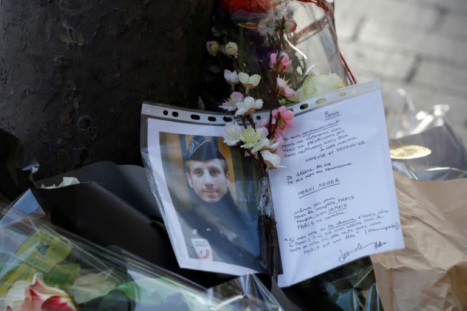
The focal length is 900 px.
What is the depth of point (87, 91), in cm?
111.7
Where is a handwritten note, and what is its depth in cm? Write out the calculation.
Pixel: (335, 189)
Edge pixels: (315, 274), (354, 98)
Apparent size = sqrt((354 - 315)**2 + (274 - 98)**2) = 180 px
Real size ~ 21.5 cm
Depth = focal length * real size / apparent size = 900 * 21.5 / 180 = 107.5 cm
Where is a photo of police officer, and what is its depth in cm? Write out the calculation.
Pixel: (217, 211)
Edge pixels: (191, 140), (238, 265)
Apparent size = sqrt((238 - 191)**2 + (265 - 140)**2) = 134 px
Real size ~ 16.0 cm
Depth = focal length * real size / apparent size = 900 * 16.0 / 134 = 107.5 cm
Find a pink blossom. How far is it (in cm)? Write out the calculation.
Pixel: (283, 119)
Edge pixels: (282, 105), (283, 134)
Apparent size = sqrt((283 - 282)**2 + (134 - 105)**2) = 29 px
Real size ~ 3.5 cm
Depth = focal length * real size / apparent size = 900 * 3.5 / 29 = 108.6 cm
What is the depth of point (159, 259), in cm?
103.0
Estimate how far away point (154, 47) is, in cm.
113.2
